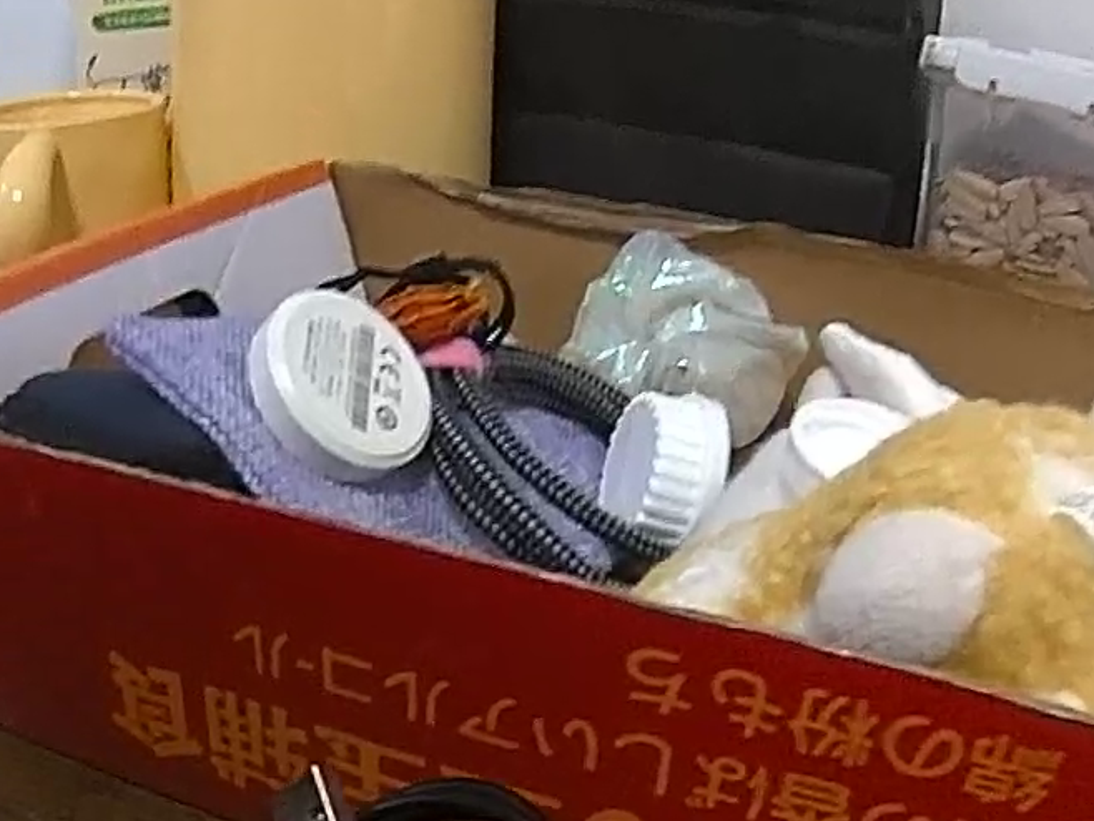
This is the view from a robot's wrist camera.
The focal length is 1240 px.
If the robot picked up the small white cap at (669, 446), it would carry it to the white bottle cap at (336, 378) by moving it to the left in the frame.
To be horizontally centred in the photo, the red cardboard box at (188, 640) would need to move right.
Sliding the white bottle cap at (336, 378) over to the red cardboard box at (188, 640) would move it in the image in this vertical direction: down.
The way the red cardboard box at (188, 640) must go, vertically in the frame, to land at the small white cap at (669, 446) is up.
